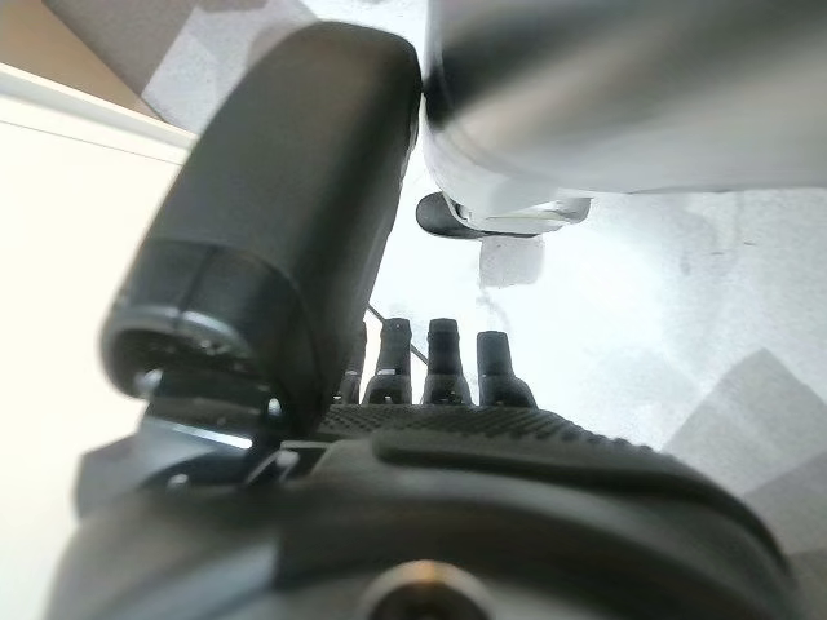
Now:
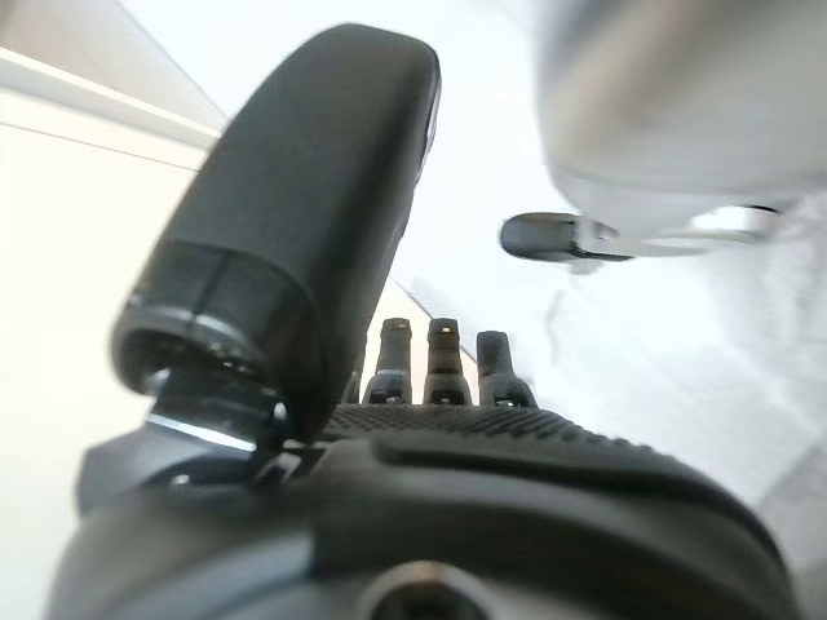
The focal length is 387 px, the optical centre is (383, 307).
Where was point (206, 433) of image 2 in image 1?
moved
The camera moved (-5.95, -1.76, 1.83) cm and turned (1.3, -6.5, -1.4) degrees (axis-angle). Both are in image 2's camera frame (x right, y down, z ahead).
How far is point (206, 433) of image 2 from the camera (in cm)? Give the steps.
Same point in image 1: it moved, so can't triangulate
Estimated depth: about 5.6 cm
